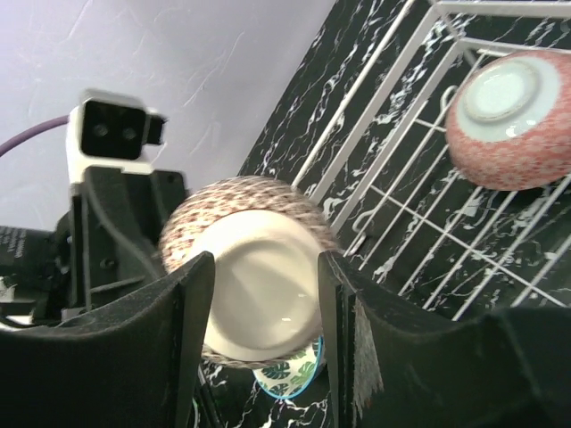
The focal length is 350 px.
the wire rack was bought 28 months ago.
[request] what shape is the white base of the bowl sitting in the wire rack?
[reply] the base is round.
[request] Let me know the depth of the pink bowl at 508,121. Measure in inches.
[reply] 9.8
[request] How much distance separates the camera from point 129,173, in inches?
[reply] 9.0
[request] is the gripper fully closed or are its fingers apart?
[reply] it's not fully closed, its fingers are apart.
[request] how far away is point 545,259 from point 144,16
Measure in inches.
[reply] 23.2
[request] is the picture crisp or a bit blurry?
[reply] a bit blurry
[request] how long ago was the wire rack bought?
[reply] 28 months ago
